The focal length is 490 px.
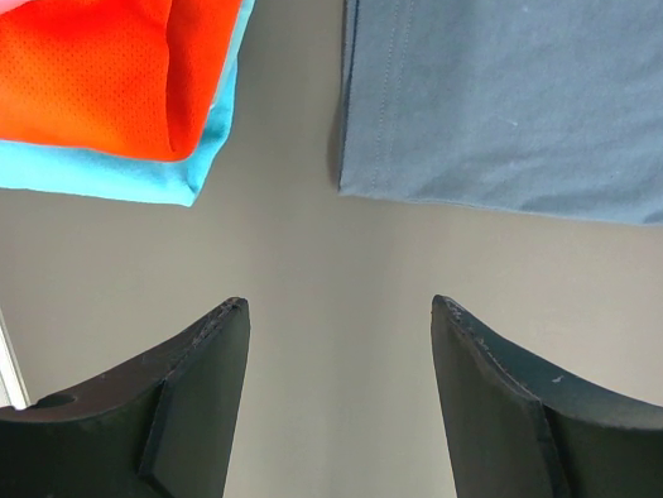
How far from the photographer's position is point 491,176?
22.4 cm

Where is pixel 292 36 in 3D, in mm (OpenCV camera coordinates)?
(-17, -90, 208)

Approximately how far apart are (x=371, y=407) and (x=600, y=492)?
24.7 cm

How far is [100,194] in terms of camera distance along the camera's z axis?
207 mm

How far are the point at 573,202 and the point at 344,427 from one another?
184 mm

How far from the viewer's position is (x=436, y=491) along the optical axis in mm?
322

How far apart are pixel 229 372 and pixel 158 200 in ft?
0.349

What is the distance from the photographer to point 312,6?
0.665 feet

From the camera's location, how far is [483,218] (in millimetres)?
236

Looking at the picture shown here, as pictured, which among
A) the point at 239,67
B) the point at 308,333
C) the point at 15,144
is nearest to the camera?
the point at 15,144

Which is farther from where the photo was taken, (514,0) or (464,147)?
(464,147)

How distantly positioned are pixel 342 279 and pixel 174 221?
9.1 cm

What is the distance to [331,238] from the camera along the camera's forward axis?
247 mm

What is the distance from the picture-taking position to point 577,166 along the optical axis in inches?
8.63

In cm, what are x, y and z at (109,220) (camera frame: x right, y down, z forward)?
(-11.5, -1.5, 25.4)

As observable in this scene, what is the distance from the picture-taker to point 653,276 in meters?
0.243

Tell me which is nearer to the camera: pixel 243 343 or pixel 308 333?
pixel 243 343

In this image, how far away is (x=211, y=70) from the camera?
15.9 cm

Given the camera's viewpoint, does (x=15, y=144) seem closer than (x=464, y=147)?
Yes

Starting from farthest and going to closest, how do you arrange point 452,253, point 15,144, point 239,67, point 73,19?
point 452,253
point 239,67
point 15,144
point 73,19

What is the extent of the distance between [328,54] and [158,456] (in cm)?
17.8

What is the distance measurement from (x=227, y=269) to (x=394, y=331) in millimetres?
96

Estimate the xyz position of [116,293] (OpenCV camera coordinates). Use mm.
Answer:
(-119, 25, 273)
